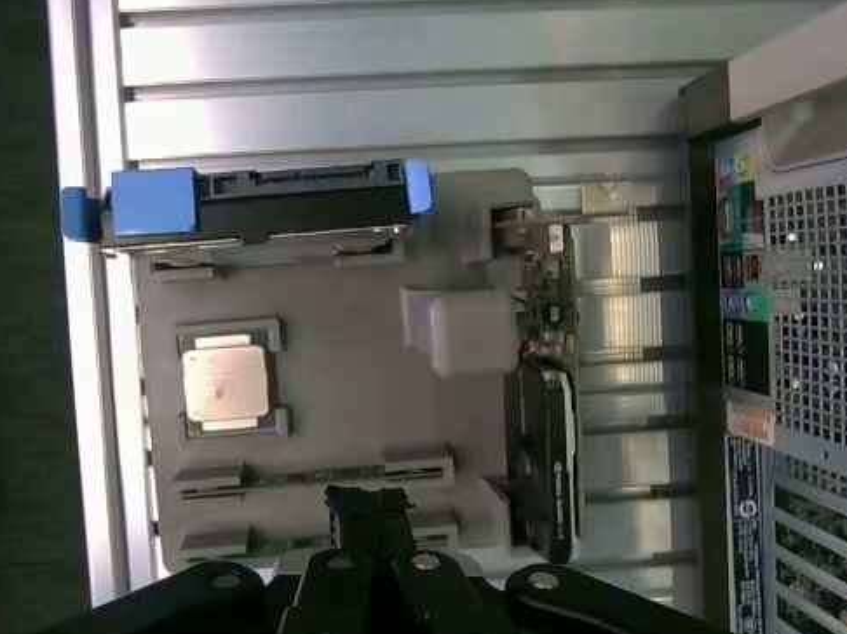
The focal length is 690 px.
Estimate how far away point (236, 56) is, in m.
0.373
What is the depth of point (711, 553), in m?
0.379
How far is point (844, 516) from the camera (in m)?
0.308
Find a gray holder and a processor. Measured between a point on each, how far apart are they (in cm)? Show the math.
Gray holder: pixel (344, 385), depth ≈ 37.0 cm
Processor: pixel (230, 385), depth ≈ 35.5 cm
Offset in the image plane ≈ 5.9 cm
Depth offset = 37.0 - 35.5 = 1.5 cm
Total distance = √(offset in the image plane² + depth offset²) = √(5.9² + 1.5²) = 6.1 cm
